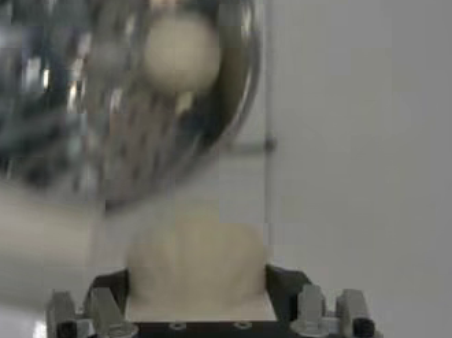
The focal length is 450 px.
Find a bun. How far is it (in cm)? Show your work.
Position in the image: (196, 266)
Opposite edges: (128, 265), (265, 265)
Size in pixels = 265 - 128 = 137 px
Actual size ≈ 7.0 cm
Distance from the camera = focal length * actual size / size in pixels = 450 * 7.0 / 137 = 23.0 cm
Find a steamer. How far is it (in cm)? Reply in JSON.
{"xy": [45, 55], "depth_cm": 37.9}
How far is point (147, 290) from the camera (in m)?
0.227
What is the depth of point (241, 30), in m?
0.401
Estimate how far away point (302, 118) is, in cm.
64.1
